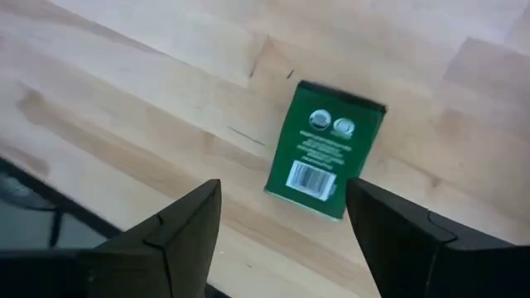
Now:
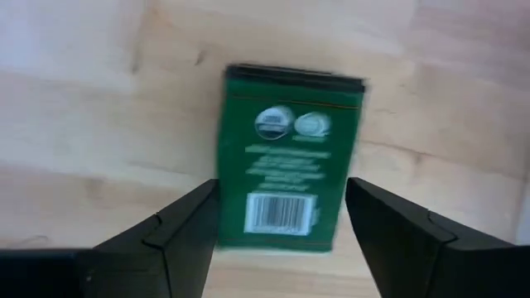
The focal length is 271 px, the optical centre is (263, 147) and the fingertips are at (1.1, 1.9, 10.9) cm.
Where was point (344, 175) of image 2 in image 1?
[360, 166]
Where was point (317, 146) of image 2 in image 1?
[344, 141]
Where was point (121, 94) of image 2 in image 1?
[240, 88]
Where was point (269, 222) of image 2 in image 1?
[303, 183]
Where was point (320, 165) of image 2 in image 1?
[343, 154]
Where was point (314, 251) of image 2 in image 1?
[328, 214]
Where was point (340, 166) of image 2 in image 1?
[357, 160]
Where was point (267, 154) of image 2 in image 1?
[312, 138]
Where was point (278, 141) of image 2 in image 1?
[320, 131]
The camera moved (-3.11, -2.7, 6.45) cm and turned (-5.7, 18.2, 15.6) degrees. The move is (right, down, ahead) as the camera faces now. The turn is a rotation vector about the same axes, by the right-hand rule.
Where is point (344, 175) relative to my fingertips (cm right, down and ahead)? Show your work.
Same point in image 1: (360, 166)
Lens distortion: small
With the camera's turn undone = (360, 166) rotated by (5.7, -18.2, -15.6) degrees = (269, 125)
Disparity in x = 269 - 344 = -75 px
Pixels from centre = 269 - 263 = 6 px
Depth = (focal length * move right - pixels from centre * move ahead) / disparity = (271 * (-3.11) - 6 * 6.45) / (-75) = (-842.81 - 38.7) / (-75) = -881.51 / (-75) = 11.8 cm
Right of the camera = (x - centre x) * depth / focal length = (344 - 263) * 11.8 / 271 = 3.5 cm
Down from the camera = (y - centre y) * depth / focal length = (175 - 147) * 11.8 / 271 = 1.2 cm
From the fingertips = (right, down, depth) - fingertips = (3.5, 1.2, 11.8) - (1.1, 1.9, 10.9) = (2.4, -0.7, 0.9) cm
Between the fingers? maybe
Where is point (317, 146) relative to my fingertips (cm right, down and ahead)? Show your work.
Same point in image 1: (344, 141)
Lens distortion: small
With the camera's turn undone = (344, 141) rotated by (5.7, -18.2, -15.6) degrees = (249, 105)
Disparity in x = 249 - 317 = -68 px
Pixels from centre = 249 - 263 = -14 px
Depth = (focal length * move right - pixels from centre * move ahead) / disparity = (271 * (-3.11) - (-14) * 6.45) / (-68) = (-842.81 - (-90.3)) / (-68) = -752.51 / (-68) = 11.1 cm
Right of the camera = (x - centre x) * depth / focal length = (317 - 263) * 11.1 / 271 = 2.2 cm
Down from the camera = (y - centre y) * depth / focal length = (146 - 147) * 11.1 / 271 = 0.0 cm
From the fingertips = (right, down, depth) - fingertips = (2.2, 0.0, 11.1) - (1.1, 1.9, 10.9) = (1.1, -1.9, 0.2) cm
Between the fingers? maybe
